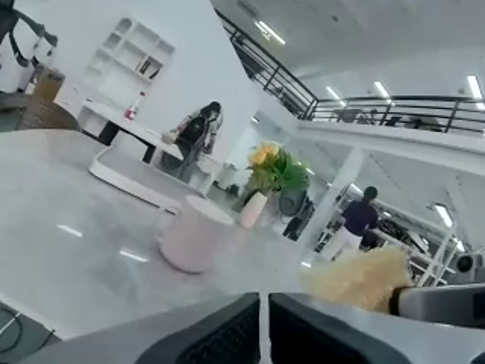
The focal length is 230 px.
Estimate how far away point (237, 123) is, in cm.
387.6
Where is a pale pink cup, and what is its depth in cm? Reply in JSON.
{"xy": [199, 235], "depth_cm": 30.4}
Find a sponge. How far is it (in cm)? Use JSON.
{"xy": [359, 279], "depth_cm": 14.3}
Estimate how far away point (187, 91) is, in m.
3.289
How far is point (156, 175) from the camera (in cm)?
63.3
